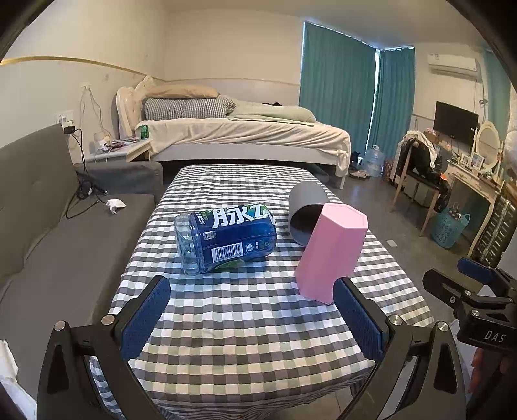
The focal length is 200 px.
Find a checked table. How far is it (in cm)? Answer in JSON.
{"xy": [246, 326], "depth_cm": 17.1}
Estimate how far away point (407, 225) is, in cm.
138.0
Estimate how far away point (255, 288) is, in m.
0.214
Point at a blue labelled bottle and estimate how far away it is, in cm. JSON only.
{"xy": [226, 237], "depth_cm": 20.3}
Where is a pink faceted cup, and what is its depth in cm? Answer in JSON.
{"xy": [331, 252], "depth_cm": 17.1}
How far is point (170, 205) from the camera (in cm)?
35.4
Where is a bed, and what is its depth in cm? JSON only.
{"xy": [246, 135], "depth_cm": 154.3}
